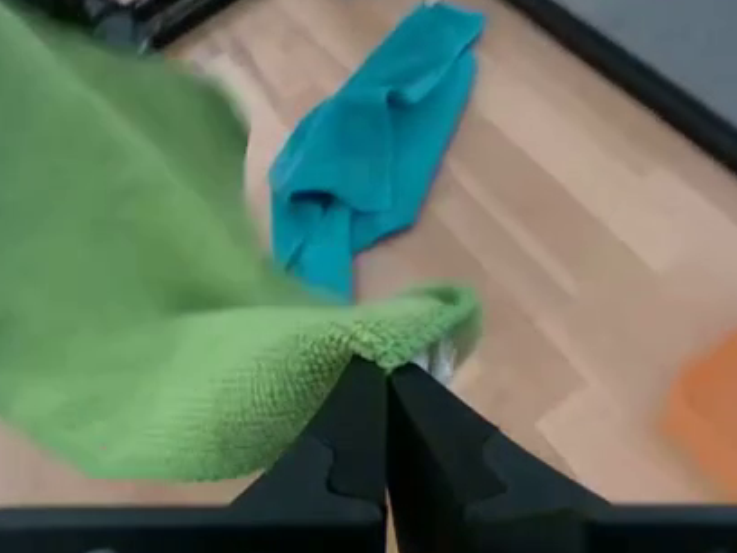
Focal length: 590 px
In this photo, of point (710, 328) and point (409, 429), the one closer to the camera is point (409, 429).
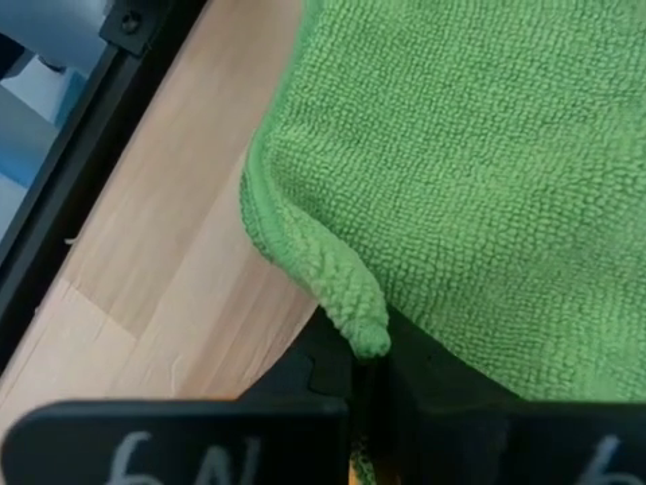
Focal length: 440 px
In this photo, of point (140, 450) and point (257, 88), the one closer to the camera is point (140, 450).
